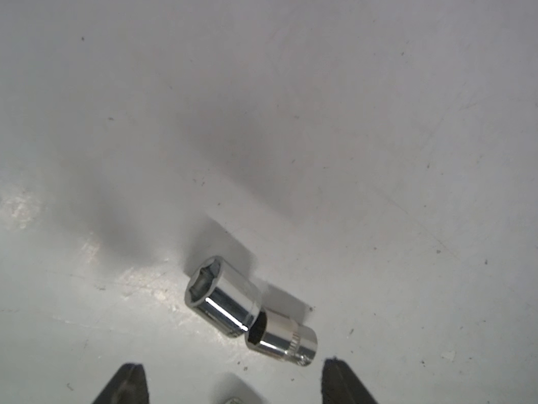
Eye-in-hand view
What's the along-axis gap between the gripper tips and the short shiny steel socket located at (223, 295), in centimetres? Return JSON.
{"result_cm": 2.5}
